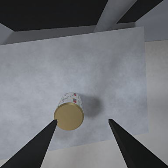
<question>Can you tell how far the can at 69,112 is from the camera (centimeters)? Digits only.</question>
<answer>24.9</answer>
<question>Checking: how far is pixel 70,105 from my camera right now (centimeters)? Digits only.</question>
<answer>24.7</answer>
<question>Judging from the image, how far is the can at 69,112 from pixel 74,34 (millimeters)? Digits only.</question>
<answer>968</answer>
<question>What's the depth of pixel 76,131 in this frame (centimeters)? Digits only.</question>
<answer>37.9</answer>
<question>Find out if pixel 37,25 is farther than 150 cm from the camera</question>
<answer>Nope</answer>
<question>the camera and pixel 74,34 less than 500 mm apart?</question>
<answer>Nope</answer>
